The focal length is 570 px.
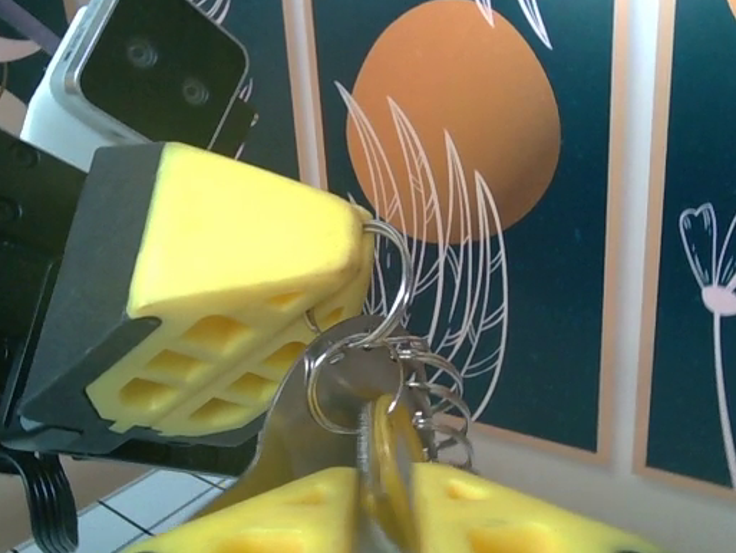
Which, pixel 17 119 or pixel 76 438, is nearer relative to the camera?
pixel 76 438

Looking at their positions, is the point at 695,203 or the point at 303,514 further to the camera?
the point at 695,203

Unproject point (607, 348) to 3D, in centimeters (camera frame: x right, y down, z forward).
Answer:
(21.5, 6.4, 50.3)

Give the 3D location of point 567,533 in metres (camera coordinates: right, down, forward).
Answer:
(0.024, 0.031, 0.067)

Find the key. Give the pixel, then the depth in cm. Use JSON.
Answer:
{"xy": [378, 460], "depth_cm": 8.9}

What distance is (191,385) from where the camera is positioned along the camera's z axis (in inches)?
4.35

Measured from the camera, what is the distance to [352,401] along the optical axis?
0.325 feet

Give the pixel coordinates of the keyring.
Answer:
[406,266]

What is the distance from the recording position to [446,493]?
78 mm

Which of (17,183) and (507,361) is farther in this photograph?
(507,361)

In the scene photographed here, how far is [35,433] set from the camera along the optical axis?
11.2 cm

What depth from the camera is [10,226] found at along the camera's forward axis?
127mm

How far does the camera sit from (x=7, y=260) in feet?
0.419

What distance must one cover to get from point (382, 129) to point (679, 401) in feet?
1.237

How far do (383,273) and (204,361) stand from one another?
1.732 ft

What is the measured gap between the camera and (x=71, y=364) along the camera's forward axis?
9.8 centimetres

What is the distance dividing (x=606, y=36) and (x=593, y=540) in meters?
0.467

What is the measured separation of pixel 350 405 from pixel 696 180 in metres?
0.429

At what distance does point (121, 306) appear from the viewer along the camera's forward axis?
9.3cm
